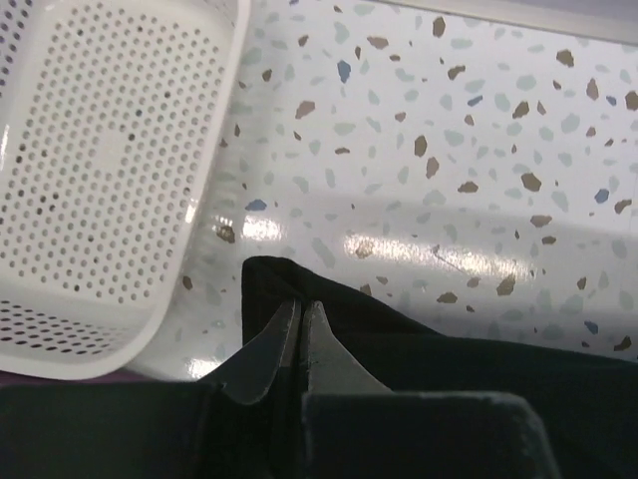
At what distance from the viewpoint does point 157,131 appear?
36.4 centimetres

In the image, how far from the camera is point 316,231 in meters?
0.367

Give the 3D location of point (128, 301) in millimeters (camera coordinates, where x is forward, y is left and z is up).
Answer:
(357, 182, -54)

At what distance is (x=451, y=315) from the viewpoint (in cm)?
36.7

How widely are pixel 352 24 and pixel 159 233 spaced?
271 millimetres

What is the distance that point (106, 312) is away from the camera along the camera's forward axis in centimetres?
35.3

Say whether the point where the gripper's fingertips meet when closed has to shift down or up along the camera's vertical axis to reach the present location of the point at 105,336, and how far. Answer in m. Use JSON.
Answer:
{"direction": "down", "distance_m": 0.054}

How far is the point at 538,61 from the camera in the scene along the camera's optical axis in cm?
37.6

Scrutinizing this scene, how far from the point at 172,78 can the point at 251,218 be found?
0.151m

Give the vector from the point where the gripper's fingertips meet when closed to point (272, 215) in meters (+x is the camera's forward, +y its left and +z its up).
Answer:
(0.219, 0.042, 0.051)

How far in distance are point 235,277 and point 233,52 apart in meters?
0.191

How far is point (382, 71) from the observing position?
0.373m

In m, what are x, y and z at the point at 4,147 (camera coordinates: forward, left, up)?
(0.357, 0.298, 0.089)

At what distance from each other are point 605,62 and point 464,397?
472 millimetres

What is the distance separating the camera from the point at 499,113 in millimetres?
373

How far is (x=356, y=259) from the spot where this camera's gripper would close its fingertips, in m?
0.222

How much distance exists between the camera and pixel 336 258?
0.367m

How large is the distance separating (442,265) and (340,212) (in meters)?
0.109

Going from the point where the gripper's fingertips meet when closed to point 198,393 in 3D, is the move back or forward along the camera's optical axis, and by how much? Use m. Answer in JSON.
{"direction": "back", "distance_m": 0.114}

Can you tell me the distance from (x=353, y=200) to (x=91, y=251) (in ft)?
0.816

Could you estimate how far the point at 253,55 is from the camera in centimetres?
37.1

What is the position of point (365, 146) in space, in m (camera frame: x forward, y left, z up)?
(0.370, -0.038, 0.092)
